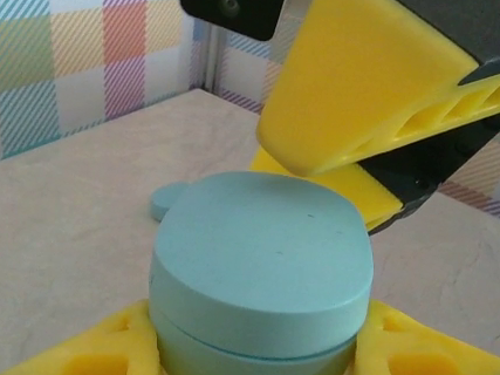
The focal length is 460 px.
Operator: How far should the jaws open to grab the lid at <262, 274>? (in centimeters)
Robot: Somewhere near 3.6 cm.
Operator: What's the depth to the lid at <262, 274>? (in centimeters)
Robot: Approximately 7.0 cm.
